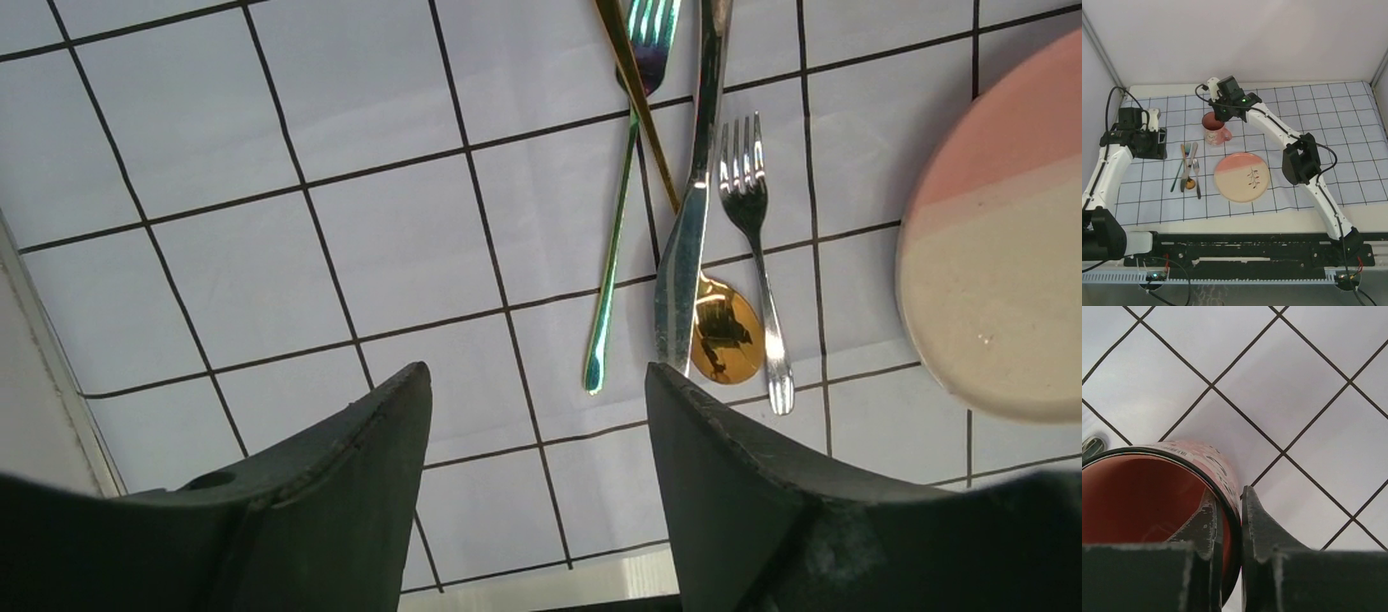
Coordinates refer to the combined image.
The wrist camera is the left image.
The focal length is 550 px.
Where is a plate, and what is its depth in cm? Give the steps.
Pixel: (1009, 255)
Endpoints: (988, 91), (988, 413)
Span in the image = 413 − 91 = 322 px
Actual span ≈ 17.4 cm
Distance from the camera = focal length × actual span ÷ span in the image = 550 × 17.4 ÷ 322 = 29.7 cm
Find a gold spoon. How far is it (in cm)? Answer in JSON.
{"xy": [726, 334], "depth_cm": 28.8}
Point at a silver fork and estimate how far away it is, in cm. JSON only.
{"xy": [754, 230], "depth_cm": 27.7}
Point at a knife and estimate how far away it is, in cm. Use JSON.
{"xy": [689, 217], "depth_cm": 27.2}
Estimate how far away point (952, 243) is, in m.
0.279
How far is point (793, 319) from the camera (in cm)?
29.5
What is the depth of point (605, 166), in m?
0.268
